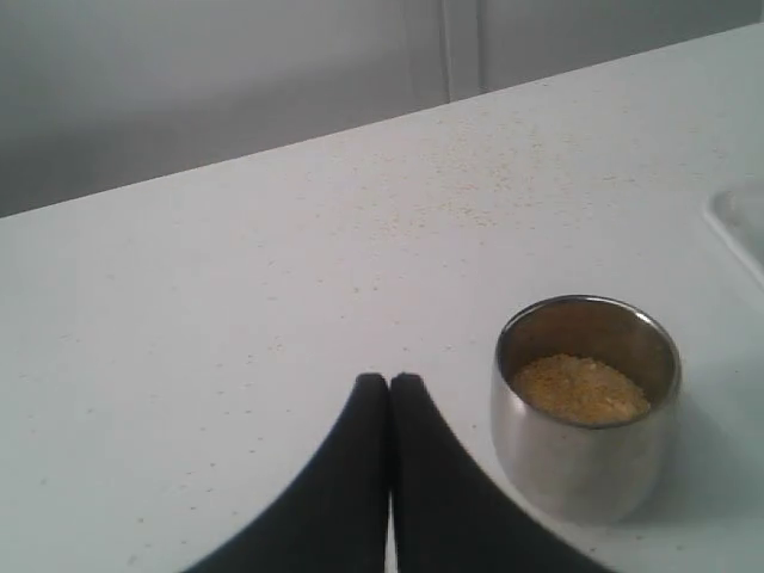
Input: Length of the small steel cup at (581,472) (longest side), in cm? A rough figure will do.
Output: Approximately 9 centimeters
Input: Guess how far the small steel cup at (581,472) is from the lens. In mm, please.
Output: Approximately 222 millimeters
